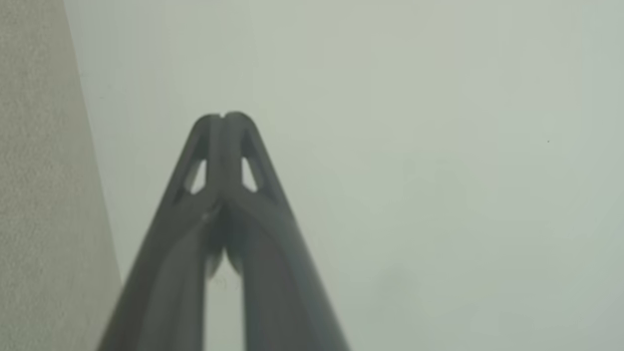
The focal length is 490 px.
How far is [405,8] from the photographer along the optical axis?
2.041 ft

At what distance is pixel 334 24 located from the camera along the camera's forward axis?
2.042ft

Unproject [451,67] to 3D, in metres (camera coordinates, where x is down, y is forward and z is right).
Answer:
(-0.151, 0.695, 0.191)

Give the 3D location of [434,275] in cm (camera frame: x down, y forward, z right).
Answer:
(17.5, 95.2, 21.2)

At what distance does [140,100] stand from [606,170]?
71.9cm

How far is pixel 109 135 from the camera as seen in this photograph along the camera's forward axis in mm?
692

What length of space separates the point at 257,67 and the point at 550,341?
2.529 feet

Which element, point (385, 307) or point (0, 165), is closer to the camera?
point (0, 165)

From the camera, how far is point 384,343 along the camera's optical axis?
3.339 feet

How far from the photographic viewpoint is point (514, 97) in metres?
0.743

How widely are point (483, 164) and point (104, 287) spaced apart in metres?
0.602

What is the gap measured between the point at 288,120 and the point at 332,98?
0.072 m

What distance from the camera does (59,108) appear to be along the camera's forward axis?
0.342 metres

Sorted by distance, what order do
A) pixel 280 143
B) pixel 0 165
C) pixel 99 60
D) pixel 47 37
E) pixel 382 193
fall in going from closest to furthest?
pixel 0 165 → pixel 47 37 → pixel 99 60 → pixel 280 143 → pixel 382 193

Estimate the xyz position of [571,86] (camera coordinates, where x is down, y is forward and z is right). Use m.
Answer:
(-0.130, 0.742, 0.370)

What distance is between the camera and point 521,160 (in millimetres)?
828

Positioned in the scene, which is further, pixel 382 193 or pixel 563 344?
pixel 563 344

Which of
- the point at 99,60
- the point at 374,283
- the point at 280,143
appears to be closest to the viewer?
the point at 99,60

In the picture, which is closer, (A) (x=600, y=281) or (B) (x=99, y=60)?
(B) (x=99, y=60)

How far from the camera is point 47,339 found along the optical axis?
340mm

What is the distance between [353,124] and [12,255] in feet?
1.755

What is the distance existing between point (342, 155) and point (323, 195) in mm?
91

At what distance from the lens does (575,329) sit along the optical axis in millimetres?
1014
